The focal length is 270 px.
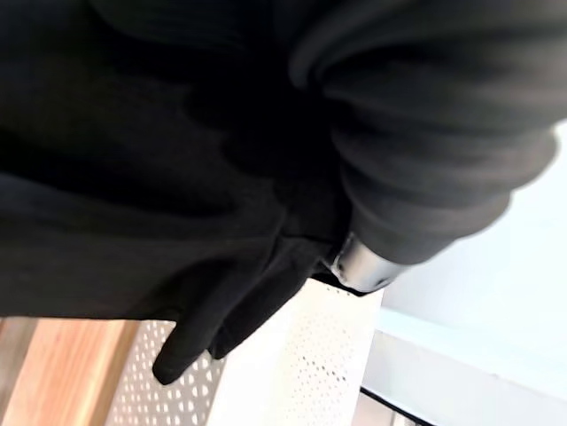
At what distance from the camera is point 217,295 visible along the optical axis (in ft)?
0.329

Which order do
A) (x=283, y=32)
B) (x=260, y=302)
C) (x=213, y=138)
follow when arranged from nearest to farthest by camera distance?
1. (x=283, y=32)
2. (x=213, y=138)
3. (x=260, y=302)

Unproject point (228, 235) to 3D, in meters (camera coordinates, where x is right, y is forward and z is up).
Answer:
(-0.021, 0.091, -0.005)

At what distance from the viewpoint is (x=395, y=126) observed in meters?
0.067

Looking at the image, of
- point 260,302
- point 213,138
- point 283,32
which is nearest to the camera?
point 283,32

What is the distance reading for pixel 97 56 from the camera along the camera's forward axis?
72 millimetres

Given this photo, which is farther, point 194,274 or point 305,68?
point 194,274

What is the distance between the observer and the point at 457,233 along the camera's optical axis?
0.266ft

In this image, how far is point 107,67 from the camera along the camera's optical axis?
0.243ft

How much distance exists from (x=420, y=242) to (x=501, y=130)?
0.037m

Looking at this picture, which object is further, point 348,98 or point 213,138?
point 213,138

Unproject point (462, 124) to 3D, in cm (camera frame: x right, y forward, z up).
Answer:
(3.9, 6.1, 2.2)

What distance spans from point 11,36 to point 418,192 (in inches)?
4.44

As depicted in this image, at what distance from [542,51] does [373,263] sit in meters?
0.069

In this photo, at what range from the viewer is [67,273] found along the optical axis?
0.290 feet

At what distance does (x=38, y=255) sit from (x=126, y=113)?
5.0 cm

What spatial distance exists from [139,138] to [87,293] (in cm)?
5.8

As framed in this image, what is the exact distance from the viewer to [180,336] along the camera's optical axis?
0.105 meters

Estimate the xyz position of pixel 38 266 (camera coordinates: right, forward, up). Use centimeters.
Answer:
(-7.9, 8.3, -1.4)

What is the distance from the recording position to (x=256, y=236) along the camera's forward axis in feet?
0.313

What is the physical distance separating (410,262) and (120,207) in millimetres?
96

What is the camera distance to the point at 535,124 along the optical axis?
0.199 feet
